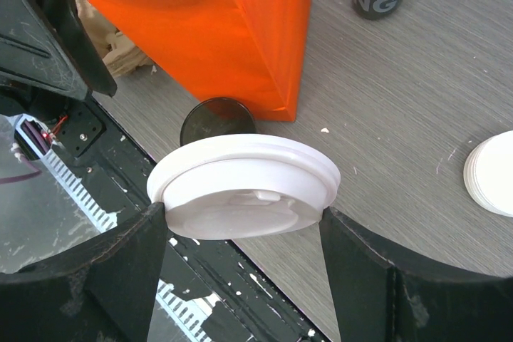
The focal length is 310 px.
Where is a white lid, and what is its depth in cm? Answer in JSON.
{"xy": [242, 185], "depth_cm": 11.8}
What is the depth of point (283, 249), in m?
0.398
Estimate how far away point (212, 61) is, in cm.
26.9
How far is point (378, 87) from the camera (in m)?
0.401
